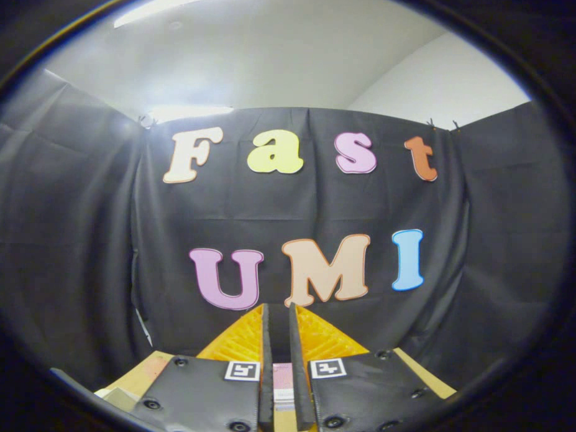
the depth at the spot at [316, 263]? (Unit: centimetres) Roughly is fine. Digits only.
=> 77
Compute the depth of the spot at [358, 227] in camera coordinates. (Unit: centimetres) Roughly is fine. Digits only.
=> 81
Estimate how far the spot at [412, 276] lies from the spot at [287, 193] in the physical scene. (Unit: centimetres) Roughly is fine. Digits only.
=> 72
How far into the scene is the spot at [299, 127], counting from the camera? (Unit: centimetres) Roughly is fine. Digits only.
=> 88
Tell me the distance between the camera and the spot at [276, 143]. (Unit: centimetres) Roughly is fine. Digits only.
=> 86
